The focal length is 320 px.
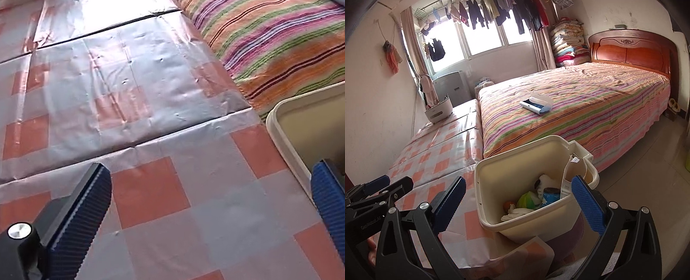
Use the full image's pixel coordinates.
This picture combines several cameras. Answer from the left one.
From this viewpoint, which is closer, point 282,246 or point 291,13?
point 282,246

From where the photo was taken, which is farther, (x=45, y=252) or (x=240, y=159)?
(x=240, y=159)

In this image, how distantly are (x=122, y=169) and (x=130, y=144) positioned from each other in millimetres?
29

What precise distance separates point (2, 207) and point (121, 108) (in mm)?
160

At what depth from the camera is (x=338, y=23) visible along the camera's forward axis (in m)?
0.380

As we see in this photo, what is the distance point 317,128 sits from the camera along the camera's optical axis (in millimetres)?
316

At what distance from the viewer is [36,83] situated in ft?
1.292

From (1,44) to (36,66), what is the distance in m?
0.143

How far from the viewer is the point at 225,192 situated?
0.251 metres

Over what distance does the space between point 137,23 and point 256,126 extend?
270 millimetres

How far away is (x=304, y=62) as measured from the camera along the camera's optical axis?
1.174 ft

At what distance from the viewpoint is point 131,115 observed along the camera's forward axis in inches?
12.87

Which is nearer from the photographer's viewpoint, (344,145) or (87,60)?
(344,145)

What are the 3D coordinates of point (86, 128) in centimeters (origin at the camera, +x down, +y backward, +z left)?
(-1.0, -32.3, 8.8)

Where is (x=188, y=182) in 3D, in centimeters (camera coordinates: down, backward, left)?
(3.5, -26.3, -1.3)

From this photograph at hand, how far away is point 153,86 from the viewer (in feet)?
1.161

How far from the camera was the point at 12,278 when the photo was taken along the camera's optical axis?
0.065 meters
